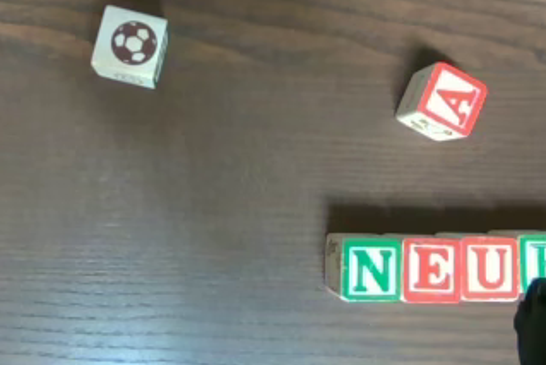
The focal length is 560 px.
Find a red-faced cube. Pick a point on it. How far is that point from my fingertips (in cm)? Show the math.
Where the fingertips would meet: pixel (238, 313), depth ≈ 9.5 cm
Red-faced cube: pixel (439, 108), depth ≈ 27.7 cm
Ahead = object depth − fingertip depth = 27.7 − 9.5 = 18.2 cm
Right of the fingertips ≈ 9.8 cm
Down from the fingertips ≈ -3.7 cm
Straight-line distance = √(ahead² + right² + down²) = √(18.2² + 9.8² + (-3.7)²) = 21.0 cm
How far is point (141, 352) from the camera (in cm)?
27.5
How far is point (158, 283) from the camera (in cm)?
28.0
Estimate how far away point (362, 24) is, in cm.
31.1
